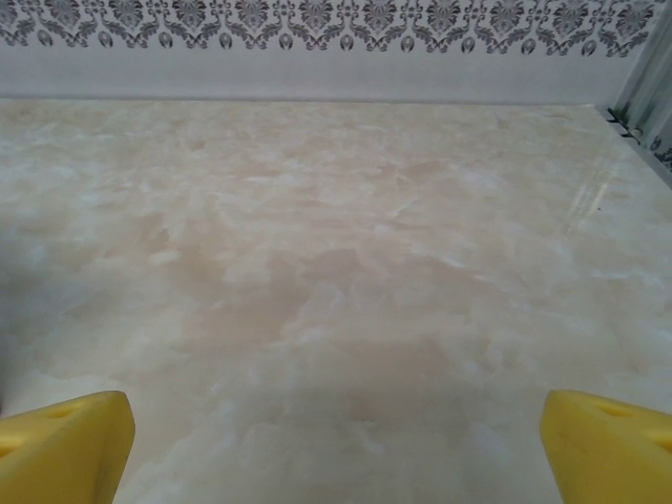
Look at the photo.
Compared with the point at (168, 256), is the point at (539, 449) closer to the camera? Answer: yes
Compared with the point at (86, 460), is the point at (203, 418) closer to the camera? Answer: no
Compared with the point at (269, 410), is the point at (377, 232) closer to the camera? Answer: no
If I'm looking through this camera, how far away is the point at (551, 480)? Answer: roughly 0.166m
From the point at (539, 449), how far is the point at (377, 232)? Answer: roughly 0.150m
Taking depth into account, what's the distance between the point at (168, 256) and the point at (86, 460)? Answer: roughly 0.187m
